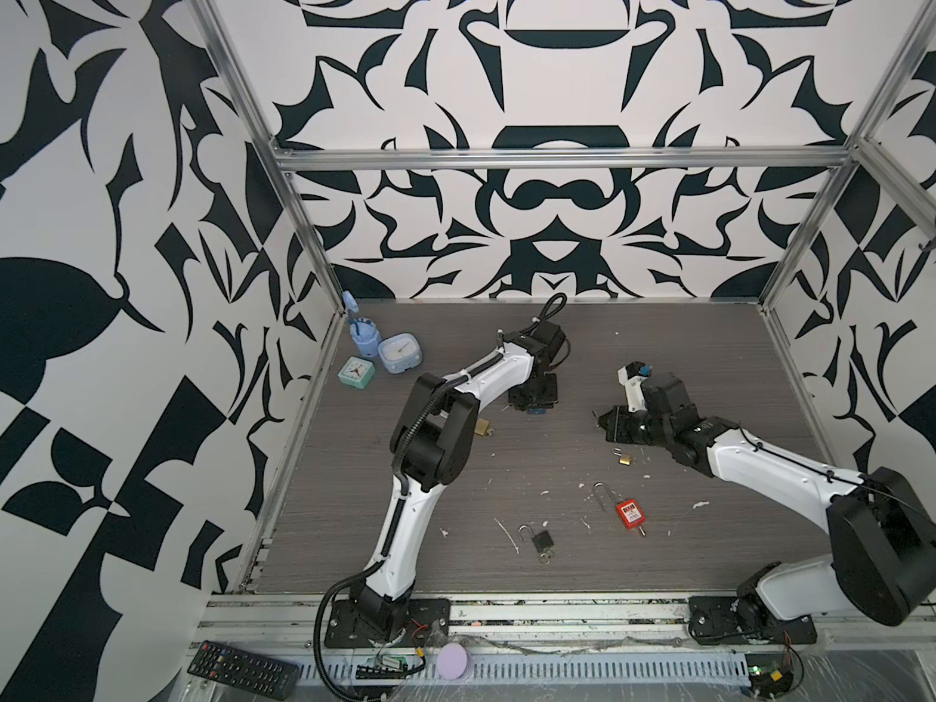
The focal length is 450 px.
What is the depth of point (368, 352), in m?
1.099
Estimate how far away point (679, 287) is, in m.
1.272
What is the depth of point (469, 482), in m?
0.916
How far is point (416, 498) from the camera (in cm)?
60.5
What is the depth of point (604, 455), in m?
0.951
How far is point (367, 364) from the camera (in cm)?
107.0
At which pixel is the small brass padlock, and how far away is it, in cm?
(624, 458), 94.0 cm
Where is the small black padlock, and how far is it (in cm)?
(543, 541), 84.0 cm
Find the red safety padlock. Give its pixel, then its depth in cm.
(629, 510), 86.1 cm
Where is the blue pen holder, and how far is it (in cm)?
(366, 336), 106.5 cm
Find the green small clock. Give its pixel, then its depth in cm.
(355, 371), 106.0 cm
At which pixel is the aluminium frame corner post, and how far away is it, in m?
(330, 280), 1.195 m
